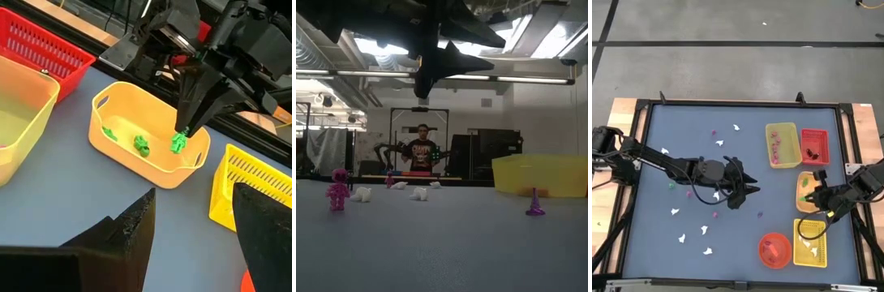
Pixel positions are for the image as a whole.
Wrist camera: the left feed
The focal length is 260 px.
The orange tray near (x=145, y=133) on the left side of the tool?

yes

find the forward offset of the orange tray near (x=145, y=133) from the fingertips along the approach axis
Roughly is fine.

Something like 29 cm.

